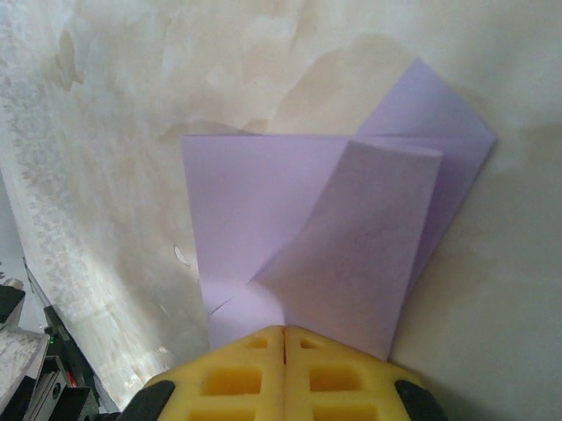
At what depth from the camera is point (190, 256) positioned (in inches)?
4.97

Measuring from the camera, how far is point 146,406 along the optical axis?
56mm

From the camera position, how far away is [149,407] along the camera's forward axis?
5.6cm

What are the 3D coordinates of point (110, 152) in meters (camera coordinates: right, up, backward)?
(-0.081, 0.029, -0.163)

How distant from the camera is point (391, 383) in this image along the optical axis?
0.063 metres

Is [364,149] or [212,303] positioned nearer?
[364,149]

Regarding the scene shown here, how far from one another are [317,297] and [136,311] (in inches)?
5.86

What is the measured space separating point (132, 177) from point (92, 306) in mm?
184

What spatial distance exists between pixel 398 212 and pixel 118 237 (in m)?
0.164

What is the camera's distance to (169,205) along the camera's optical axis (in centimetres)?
12.9

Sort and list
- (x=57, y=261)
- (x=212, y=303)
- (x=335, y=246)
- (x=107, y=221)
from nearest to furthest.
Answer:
(x=335, y=246), (x=212, y=303), (x=107, y=221), (x=57, y=261)

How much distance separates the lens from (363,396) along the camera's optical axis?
5.9 cm

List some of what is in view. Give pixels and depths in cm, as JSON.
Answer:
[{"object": "paper", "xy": [307, 220], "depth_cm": 7.6}]

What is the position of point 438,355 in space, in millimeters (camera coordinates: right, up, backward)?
(29, -26, -62)

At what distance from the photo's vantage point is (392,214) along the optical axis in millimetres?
61

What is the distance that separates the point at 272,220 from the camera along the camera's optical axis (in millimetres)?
85

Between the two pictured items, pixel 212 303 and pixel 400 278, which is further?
pixel 212 303

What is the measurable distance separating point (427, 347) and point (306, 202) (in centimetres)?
3.7
